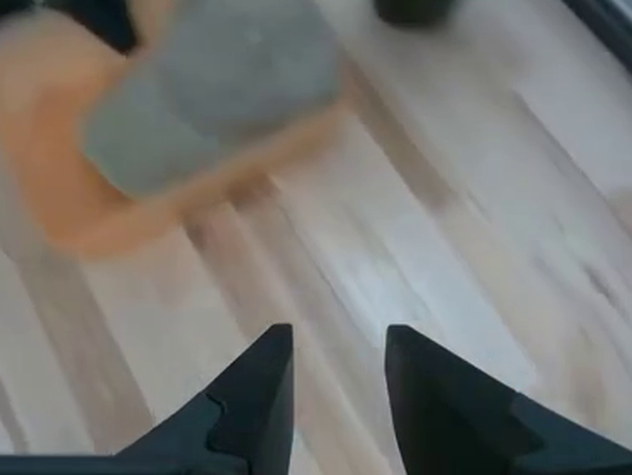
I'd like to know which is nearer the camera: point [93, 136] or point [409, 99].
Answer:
point [93, 136]
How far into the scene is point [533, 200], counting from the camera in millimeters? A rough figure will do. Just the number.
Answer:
452
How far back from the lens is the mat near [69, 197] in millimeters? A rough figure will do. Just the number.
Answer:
443
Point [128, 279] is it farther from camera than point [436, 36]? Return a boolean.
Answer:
false
